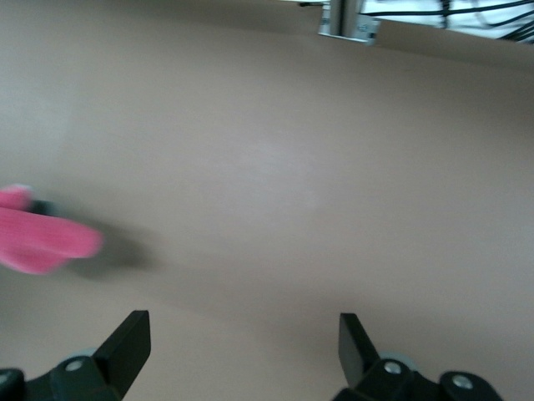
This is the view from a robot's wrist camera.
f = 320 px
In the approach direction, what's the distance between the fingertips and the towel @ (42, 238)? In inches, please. 10.3 in.
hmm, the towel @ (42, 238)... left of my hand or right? Left.
